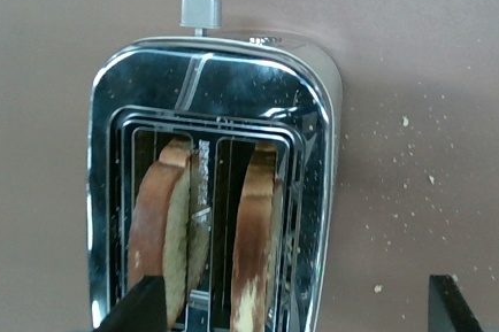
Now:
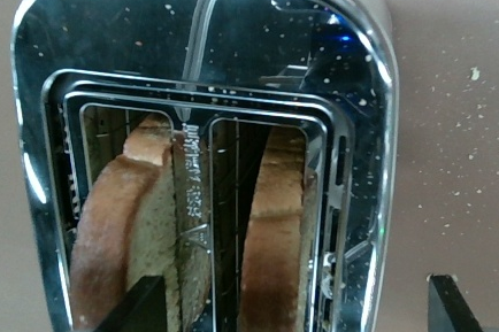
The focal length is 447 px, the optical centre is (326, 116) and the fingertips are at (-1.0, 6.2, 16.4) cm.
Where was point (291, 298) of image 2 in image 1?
[265, 240]
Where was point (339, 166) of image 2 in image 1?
[297, 169]
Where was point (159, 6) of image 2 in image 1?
[190, 69]
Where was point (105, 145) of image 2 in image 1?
[141, 158]
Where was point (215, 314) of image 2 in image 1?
[211, 277]
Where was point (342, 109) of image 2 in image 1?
[299, 133]
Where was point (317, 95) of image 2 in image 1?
[284, 124]
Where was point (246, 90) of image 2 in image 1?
[240, 120]
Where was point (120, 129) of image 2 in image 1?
[150, 149]
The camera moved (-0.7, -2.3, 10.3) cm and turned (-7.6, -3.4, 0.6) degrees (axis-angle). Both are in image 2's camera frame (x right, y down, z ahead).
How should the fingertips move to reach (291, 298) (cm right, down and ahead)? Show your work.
In image 1: (265, 240)
Lens distortion: small
Without the rotation = (265, 240) rotated by (7.6, 3.4, -0.6) degrees = (294, 178)
Parallax in y = 178 − 298 = -120 px
Pixels from centre = 178 − 116 = 62 px
Depth = (focal length × move down − pixels from centre × move ahead) / parallax = (447 × (-2.3) − 62 × 10.3) / (-120) = (-1028.1 − 638.6) / (-120) = -1666.7 / (-120) = 13.9 cm
Right of the camera = (x − centre x) × depth / focal length = (291 − 326) × 13.9 / 447 = -1.1 cm
Down from the camera = (y − centre y) × depth / focal length = (298 − 116) × 13.9 / 447 = 5.7 cm
From the fingertips = (right, down, depth) − fingertips = (-1.1, 5.7, 13.9) − (-1.0, 6.2, 16.4) = (-0.1, -0.5, -2.5) cm
Between the fingers? yes
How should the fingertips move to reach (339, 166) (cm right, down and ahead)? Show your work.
In image 1: (297, 169)
Lens distortion: small
Without the rotation = (297, 169) rotated by (7.6, 3.4, -0.6) degrees = (324, 110)
Parallax in y = 110 − 166 = -56 px
Pixels from centre = 110 − 116 = -6 px
Depth = (focal length × move down − pixels from centre × move ahead) / parallax = (447 × (-2.3) − (-6) × 10.3) / (-56) = (-1028.1 − (-61.8)) / (-56) = -966.3 / (-56) = 17.3 cm
Right of the camera = (x − centre x) × depth / focal length = (339 − 326) × 17.3 / 447 = 0.5 cm
Down from the camera = (y − centre y) × depth / focal length = (166 − 116) × 17.3 / 447 = 1.9 cm
From the fingertips = (right, down, depth) − fingertips = (0.5, 1.9, 17.3) − (-1.0, 6.2, 16.4) = (1.5, -4.3, 0.9) cm
Between the fingers? no
